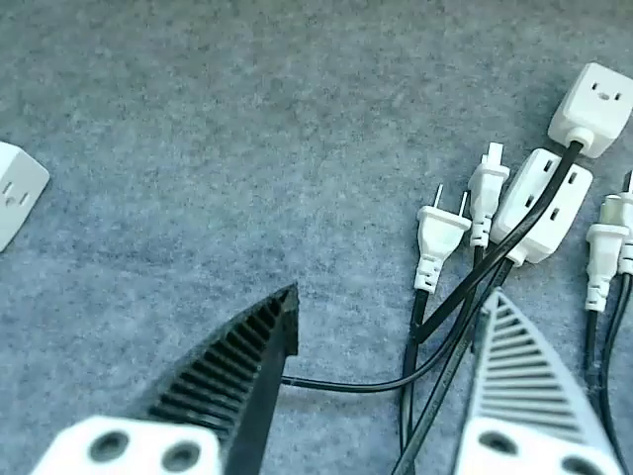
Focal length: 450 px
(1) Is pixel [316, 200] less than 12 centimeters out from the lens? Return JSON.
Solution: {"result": false}
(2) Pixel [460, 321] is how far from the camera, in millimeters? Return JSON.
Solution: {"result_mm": 201}
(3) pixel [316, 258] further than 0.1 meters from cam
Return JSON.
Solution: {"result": true}
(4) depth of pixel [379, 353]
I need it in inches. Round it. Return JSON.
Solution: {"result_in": 8}
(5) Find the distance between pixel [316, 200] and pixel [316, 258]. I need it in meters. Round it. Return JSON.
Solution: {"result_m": 0.03}
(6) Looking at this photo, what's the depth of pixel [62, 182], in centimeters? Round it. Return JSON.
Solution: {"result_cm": 24}
